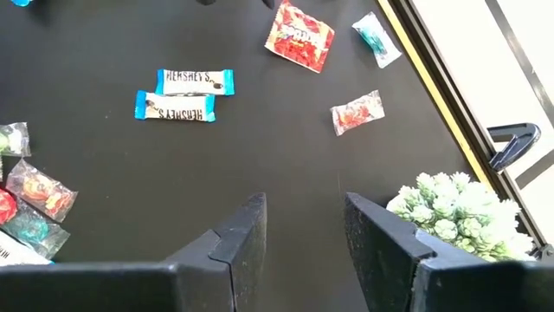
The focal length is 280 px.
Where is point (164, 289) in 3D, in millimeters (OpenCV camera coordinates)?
(-15, 17, 35)

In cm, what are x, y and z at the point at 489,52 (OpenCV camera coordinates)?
(112.3, -56.2, 151.0)

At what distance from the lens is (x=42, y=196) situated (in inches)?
12.19

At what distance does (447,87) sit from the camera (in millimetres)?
416

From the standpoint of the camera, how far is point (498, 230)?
274mm

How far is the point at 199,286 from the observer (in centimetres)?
4.2

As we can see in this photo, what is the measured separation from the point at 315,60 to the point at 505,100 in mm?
1642

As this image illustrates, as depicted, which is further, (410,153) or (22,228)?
(410,153)

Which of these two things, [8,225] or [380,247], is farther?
[8,225]

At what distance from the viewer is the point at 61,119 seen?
320 mm

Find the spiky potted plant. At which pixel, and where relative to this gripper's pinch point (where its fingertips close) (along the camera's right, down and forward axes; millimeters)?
(450, 217), offset (166, 46, 185)

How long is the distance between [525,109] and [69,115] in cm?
202.0

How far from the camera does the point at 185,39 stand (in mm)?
353

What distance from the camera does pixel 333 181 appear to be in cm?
38.6

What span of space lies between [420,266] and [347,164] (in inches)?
13.35

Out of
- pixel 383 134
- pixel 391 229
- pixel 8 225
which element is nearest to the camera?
pixel 391 229

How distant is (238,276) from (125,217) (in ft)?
1.057

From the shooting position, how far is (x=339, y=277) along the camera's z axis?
15.00 inches
